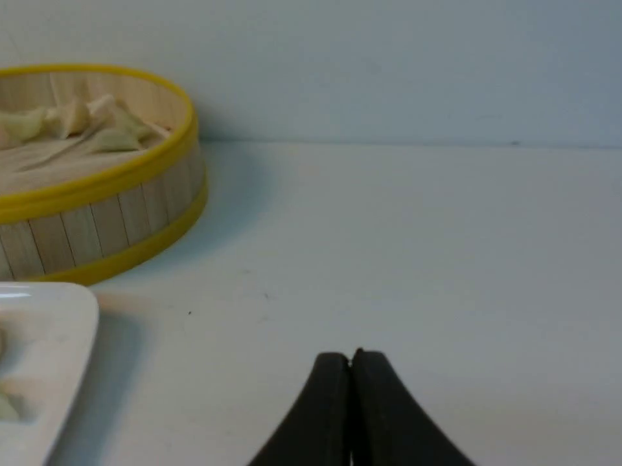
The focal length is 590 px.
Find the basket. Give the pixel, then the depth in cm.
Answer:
(67, 213), 35.8 cm

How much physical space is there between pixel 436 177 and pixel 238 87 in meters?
0.201

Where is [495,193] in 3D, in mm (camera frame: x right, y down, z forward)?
(148, -32, 469)

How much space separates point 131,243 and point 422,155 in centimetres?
26.9

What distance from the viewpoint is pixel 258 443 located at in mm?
280

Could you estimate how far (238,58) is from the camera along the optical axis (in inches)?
20.97

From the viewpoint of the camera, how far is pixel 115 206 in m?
0.375

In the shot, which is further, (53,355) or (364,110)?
(364,110)

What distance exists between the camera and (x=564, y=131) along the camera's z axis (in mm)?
546

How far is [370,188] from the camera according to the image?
48.3 centimetres

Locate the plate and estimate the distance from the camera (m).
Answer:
(70,336), 0.330 m

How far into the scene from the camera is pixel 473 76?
524 mm

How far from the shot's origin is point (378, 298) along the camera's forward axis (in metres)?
0.366

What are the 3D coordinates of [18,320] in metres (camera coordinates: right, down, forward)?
(-0.167, 0.050, 0.343)

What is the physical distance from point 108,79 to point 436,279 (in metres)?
0.350

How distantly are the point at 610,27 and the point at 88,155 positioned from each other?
0.439 meters

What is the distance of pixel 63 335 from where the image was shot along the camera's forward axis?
33.2 centimetres

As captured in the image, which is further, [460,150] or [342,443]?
[460,150]
